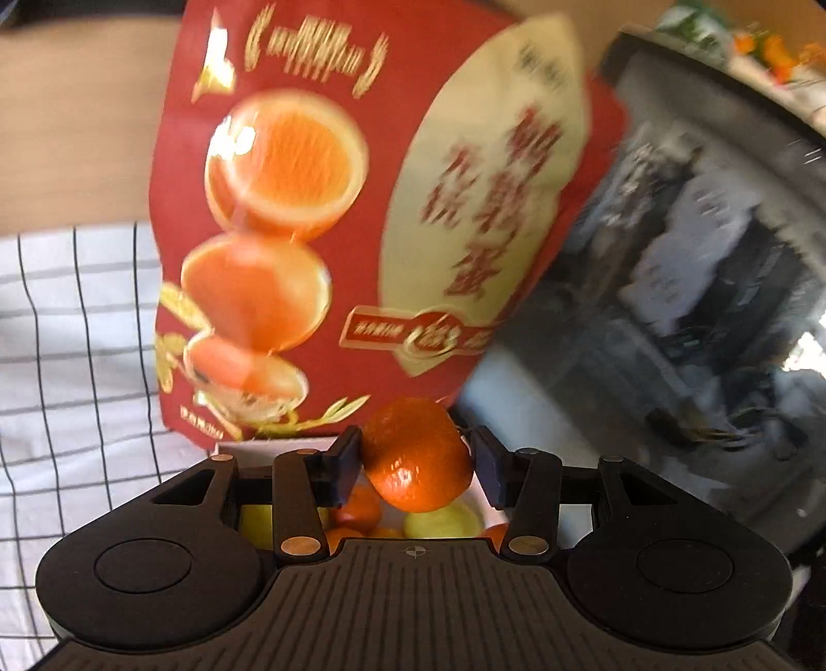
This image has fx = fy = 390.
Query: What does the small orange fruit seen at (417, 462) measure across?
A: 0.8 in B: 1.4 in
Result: B: 1.4 in
